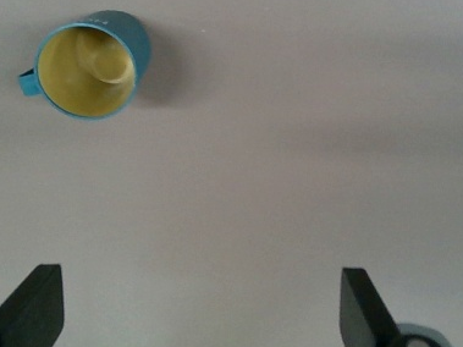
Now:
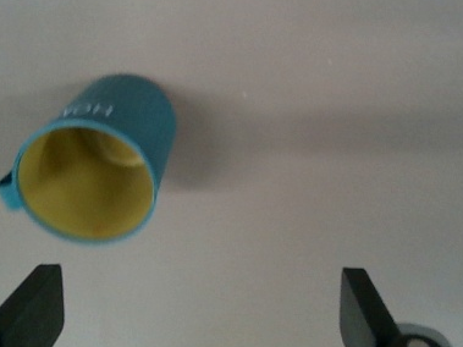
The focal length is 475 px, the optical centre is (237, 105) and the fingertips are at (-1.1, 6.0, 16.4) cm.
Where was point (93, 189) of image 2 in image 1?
[86, 88]
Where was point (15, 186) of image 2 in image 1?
[35, 73]
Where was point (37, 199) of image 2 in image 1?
[49, 87]
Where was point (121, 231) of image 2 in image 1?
[106, 113]
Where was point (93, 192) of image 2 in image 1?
[86, 90]
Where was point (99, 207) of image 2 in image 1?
[90, 100]
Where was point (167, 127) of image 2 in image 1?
[146, 47]
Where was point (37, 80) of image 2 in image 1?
[47, 10]
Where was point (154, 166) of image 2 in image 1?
[137, 65]
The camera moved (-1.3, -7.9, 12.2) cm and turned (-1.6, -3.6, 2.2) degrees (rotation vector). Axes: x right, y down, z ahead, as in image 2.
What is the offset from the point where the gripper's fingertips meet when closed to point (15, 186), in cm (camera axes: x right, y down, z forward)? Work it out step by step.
In image 1: (35, 73)
Lens distortion: small
Corrected for the turn = (35, 73) rotated by (1.6, 3.6, -2.2) degrees = (68, 68)
Parallax in y = 68 - 186 = -118 px
Pixels from centre = 68 - 105 = -37 px
Depth = (focal length * move down - pixels from centre * move ahead) / parallax = (475 * (-7.9) - (-37) * 12.2) / (-118) = (-3752.5 - (-451.4)) / (-118) = -3301.1 / (-118) = 28.0 cm
Right of the camera = (x - centre x) * depth / focal length = (15 - 237) * 28.0 / 475 = -13.1 cm
Down from the camera = (y - centre y) * depth / focal length = (186 - 105) * 28.0 / 475 = 4.8 cm
Offset = (right, down, depth) - fingertips = (-13.1, 4.8, 28.0) - (-1.1, 6.0, 16.4) = (-12.0, -1.2, 11.6) cm
Between the fingers? no
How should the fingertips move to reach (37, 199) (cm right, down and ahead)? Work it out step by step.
In image 1: (49, 87)
Lens distortion: small
Corrected for the turn = (49, 87) rotated by (1.6, 3.6, -2.2) degrees = (82, 81)
Parallax in y = 81 - 199 = -118 px
Pixels from centre = 81 - 105 = -24 px
Depth = (focal length * move down - pixels from centre * move ahead) / parallax = (475 * (-7.9) - (-24) * 12.2) / (-118) = (-3752.5 - (-292.8)) / (-118) = -3459.7 / (-118) = 29.3 cm
Right of the camera: about -12.5 cm
Down from the camera: about 5.9 cm
Offset = (right, down, depth) - fingertips = (-12.5, 5.9, 29.3) - (-1.1, 6.0, 16.4) = (-11.4, -0.1, 12.9) cm
Between the fingers? no
